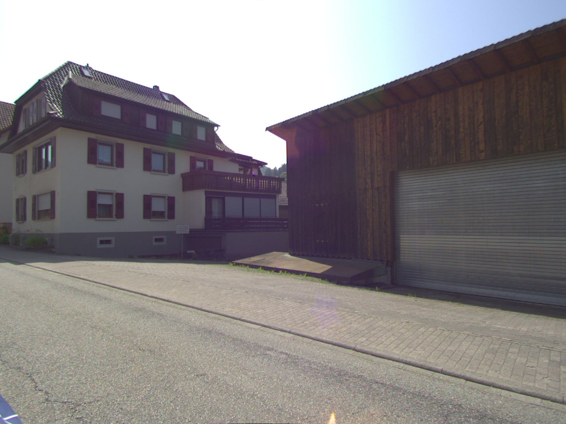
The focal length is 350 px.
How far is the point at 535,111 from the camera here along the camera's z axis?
10.4 metres

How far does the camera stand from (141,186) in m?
21.9

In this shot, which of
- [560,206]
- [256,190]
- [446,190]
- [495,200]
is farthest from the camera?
[256,190]

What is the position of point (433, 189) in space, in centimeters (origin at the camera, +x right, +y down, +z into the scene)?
(534, -77, 1293)

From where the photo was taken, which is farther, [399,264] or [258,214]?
[258,214]

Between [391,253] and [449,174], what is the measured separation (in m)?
3.45

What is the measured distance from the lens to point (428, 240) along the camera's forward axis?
13022 millimetres

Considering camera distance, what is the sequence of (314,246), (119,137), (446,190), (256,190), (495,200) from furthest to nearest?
(256,190) > (119,137) > (314,246) > (446,190) > (495,200)

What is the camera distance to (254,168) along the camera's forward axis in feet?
99.3

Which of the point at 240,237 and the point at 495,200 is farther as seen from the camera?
the point at 240,237

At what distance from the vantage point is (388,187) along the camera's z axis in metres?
13.9

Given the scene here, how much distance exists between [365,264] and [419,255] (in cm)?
196

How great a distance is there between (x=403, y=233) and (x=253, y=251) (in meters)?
11.2

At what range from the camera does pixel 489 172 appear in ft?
38.2

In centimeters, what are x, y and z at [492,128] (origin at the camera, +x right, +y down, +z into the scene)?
(638, -247, 1117)

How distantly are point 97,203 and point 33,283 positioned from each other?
1231 cm

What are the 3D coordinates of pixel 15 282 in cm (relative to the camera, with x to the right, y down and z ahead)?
(-671, 173, 847)

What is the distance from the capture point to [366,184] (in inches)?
575

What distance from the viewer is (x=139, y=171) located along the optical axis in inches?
857

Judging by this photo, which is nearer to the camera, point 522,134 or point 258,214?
point 522,134

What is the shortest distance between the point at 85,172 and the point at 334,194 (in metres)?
13.9

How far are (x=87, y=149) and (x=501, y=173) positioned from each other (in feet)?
64.5

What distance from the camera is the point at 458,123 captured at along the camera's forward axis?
39.2 feet
